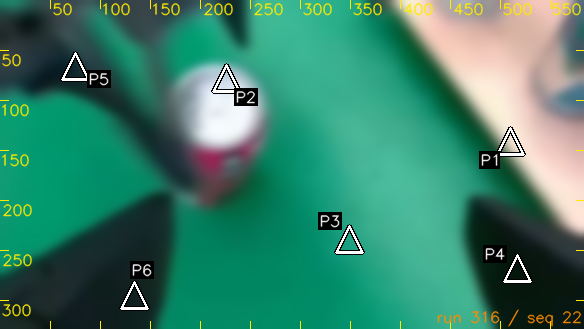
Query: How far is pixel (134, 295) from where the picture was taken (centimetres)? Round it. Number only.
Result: 8
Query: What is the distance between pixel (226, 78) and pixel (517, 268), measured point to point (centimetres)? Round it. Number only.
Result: 25
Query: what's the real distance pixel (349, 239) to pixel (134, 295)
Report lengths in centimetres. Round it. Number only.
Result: 33
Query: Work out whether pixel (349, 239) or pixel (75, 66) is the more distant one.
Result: pixel (349, 239)
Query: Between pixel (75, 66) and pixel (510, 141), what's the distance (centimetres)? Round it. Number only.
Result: 28
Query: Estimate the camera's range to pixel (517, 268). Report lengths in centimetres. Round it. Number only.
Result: 9
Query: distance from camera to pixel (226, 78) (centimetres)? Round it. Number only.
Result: 32
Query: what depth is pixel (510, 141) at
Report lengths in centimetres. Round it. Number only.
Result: 36
